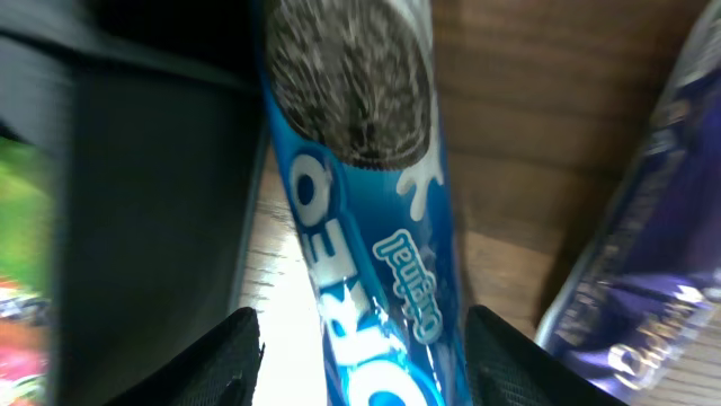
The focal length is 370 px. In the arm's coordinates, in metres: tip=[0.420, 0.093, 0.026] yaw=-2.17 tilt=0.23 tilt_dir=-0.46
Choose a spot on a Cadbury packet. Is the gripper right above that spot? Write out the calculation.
Cadbury packet: at (632, 308)
Going straight down, the gripper lands at: (356, 335)
Gap right in the picture ≈ 0.078 m
Gap up in the picture ≈ 0.003 m
Picture right, in the arm's axes = (cos(yaw), sin(yaw)) = (cos(-2.17), sin(-2.17)) = (-0.564, -0.826)
Picture up, in the arm's axes = (-sin(yaw), cos(yaw)) = (0.826, -0.564)
Move = gap right * picture right + gap up * picture up = 0.078 * (-0.564, -0.826) + 0.003 * (0.826, -0.564) = (-0.042, -0.066) m
New position = tip + move = (0.420, 0.093) + (-0.042, -0.066) = (0.378, 0.027) m
Length of the move = sqrt((-0.042)^2 + (-0.066)^2) = 0.078 m
Lined up (within 0.02 m)? 0.078 >= 0.02, so no
